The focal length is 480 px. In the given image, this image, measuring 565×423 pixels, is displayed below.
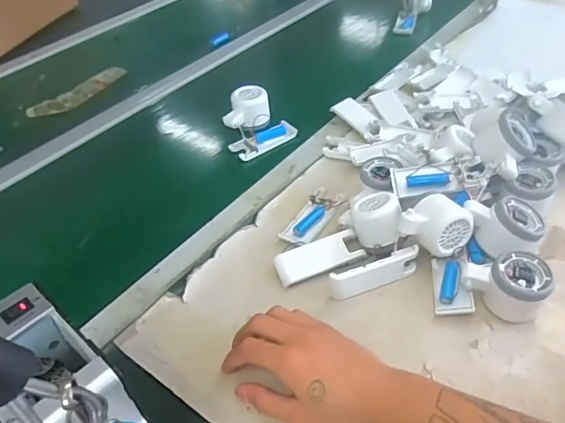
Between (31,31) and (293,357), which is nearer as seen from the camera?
(293,357)

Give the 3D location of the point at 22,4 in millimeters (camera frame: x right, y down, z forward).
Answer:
(-573, -456, 1084)

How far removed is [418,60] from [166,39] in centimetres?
66.5

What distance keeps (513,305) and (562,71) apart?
602 millimetres

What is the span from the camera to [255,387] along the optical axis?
1.414 feet

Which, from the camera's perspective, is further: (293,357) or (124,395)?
(293,357)

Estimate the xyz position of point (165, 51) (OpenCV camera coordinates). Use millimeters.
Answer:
(-281, -385, 1168)

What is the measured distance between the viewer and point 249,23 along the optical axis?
146.8 centimetres

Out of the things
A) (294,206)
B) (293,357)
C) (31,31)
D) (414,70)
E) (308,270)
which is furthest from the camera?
(31,31)

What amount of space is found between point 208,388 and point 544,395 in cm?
31.1

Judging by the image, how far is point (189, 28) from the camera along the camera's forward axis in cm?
130.2

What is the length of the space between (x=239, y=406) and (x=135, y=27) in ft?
3.426

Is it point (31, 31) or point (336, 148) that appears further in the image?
point (31, 31)

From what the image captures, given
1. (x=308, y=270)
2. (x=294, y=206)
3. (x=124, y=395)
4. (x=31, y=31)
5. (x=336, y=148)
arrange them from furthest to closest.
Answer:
(x=31, y=31) > (x=336, y=148) > (x=294, y=206) > (x=308, y=270) > (x=124, y=395)

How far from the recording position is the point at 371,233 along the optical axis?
54.3 centimetres

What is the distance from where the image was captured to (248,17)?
1479 mm

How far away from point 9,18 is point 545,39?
44.32 inches

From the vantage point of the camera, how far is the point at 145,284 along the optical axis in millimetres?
550

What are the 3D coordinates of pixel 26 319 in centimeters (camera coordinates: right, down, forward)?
(-18.5, 7.8, 35.1)

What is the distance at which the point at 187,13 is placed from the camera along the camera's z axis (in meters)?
1.358

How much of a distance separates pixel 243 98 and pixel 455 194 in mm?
367

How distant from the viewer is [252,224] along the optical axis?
0.609 metres

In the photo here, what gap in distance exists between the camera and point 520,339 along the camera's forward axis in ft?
1.542
